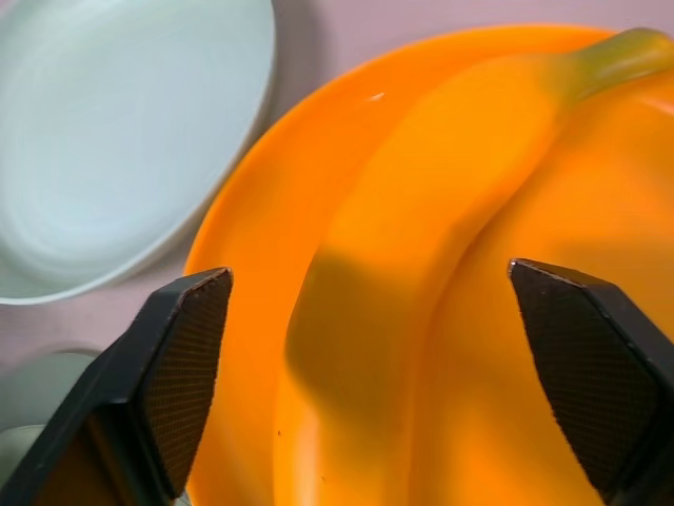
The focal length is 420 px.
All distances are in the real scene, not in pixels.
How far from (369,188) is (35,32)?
9.72 inches

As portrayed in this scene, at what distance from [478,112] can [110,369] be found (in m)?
0.108

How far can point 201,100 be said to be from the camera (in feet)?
0.631

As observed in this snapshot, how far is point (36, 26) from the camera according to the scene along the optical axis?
0.784ft

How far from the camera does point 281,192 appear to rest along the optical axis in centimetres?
15.0

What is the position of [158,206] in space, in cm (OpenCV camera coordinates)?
(-7.6, -2.0, 18.2)

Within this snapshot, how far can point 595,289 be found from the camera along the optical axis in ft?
0.248

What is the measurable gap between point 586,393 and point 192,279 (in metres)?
0.079

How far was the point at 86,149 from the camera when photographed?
20.8 cm

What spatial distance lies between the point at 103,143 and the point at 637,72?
219 mm

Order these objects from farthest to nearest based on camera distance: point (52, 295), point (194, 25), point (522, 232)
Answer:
point (194, 25) → point (52, 295) → point (522, 232)

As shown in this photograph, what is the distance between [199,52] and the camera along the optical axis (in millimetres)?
201

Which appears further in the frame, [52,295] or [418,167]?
[52,295]

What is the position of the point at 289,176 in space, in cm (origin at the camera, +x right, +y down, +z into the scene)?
(-1.5, -2.8, 15.0)

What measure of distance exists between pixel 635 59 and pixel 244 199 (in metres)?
0.125

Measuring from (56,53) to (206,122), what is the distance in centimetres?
12.8

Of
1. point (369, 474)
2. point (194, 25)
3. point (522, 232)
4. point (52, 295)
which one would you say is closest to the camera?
point (369, 474)

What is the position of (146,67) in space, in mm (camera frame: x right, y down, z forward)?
(-95, -95, 211)

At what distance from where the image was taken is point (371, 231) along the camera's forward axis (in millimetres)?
110

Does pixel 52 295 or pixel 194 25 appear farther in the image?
pixel 194 25

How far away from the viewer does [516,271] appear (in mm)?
102

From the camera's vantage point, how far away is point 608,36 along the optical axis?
0.398 ft

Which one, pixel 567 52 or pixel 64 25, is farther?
pixel 64 25
